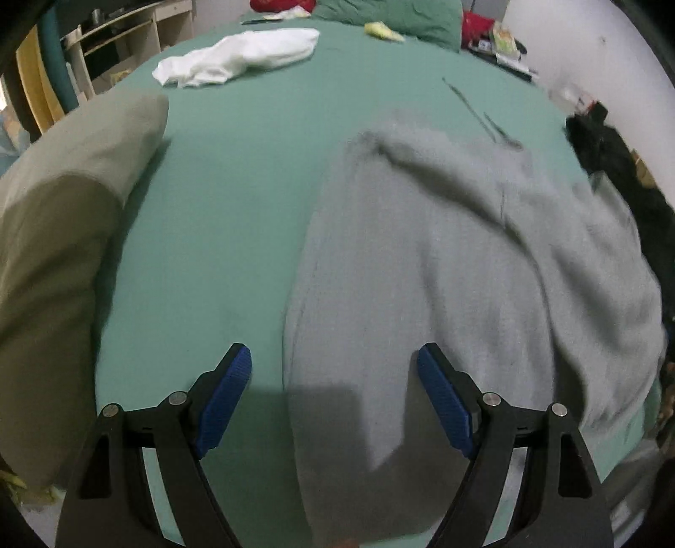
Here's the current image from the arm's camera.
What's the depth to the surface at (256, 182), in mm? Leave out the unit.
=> 189
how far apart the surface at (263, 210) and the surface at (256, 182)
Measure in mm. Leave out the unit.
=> 31
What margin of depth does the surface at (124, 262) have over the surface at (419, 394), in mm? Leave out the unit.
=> 28
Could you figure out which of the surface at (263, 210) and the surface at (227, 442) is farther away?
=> surface at (263, 210)
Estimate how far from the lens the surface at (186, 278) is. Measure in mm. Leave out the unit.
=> 148
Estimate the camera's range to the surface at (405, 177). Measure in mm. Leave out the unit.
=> 177
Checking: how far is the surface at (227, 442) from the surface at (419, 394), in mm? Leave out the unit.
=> 103
